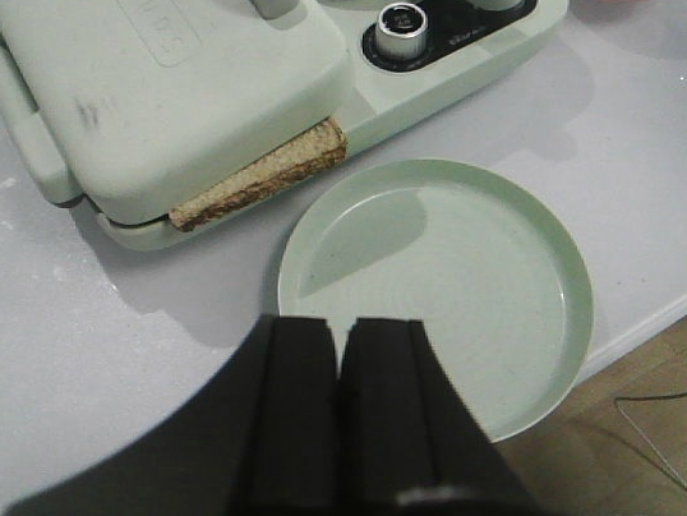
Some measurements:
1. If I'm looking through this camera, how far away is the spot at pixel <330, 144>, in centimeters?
35.2
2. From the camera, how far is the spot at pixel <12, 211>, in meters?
0.422
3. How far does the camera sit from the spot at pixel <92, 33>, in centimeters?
35.1
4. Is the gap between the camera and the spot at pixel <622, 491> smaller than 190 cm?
Yes.
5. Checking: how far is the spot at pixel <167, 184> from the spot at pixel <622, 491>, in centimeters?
103.5
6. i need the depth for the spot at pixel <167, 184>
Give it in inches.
12.7
